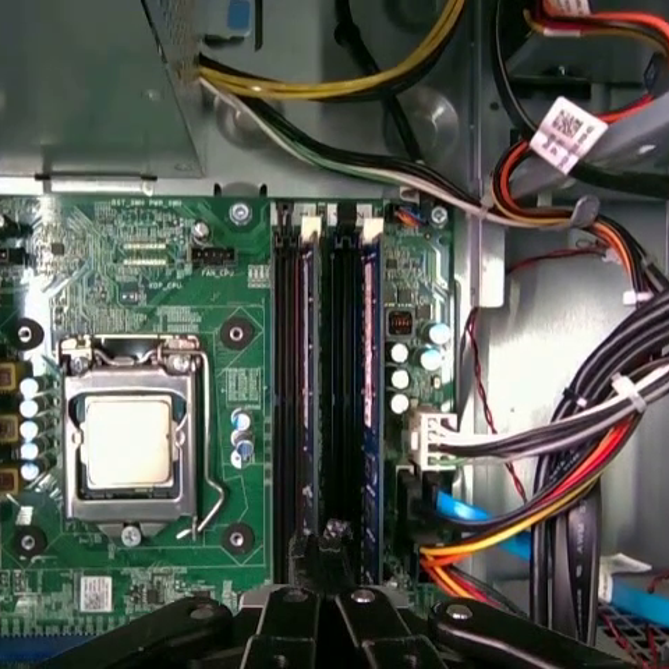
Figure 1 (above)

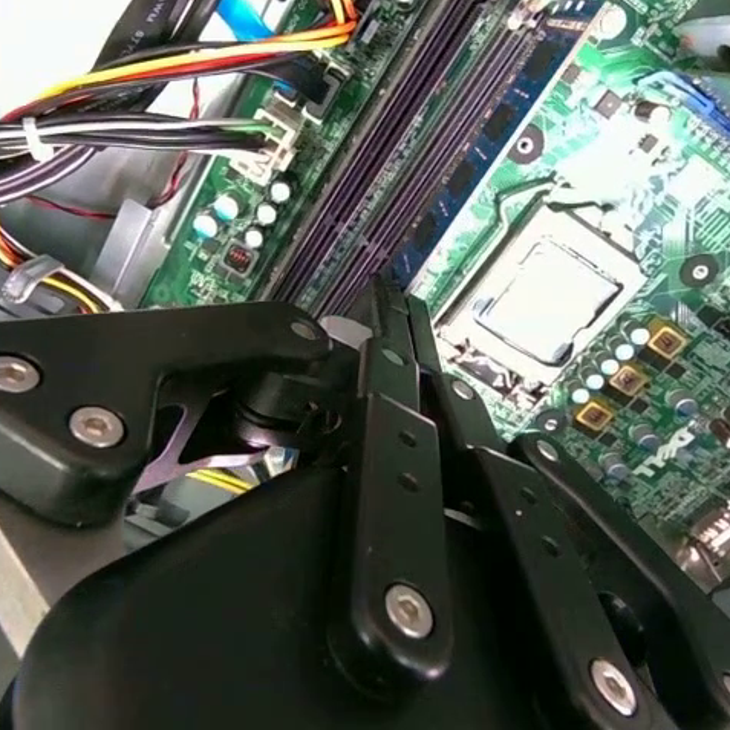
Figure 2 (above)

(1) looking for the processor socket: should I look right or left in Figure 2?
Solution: right
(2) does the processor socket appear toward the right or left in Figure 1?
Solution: left
